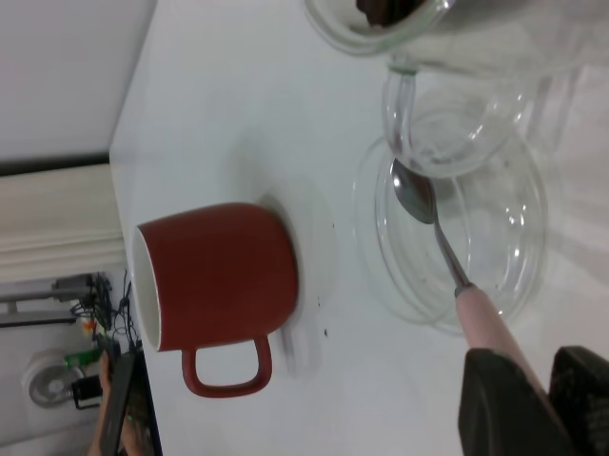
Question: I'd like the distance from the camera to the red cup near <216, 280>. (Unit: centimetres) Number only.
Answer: 33.0

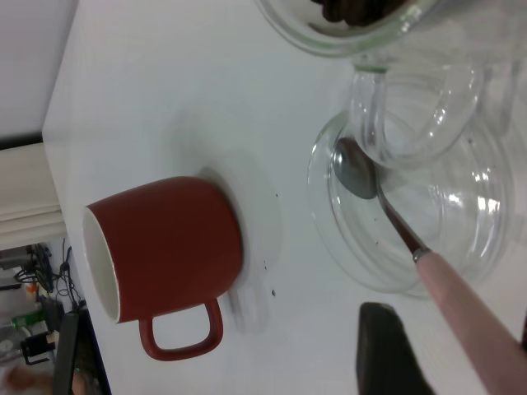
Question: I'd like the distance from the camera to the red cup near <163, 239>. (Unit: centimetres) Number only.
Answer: 30.5

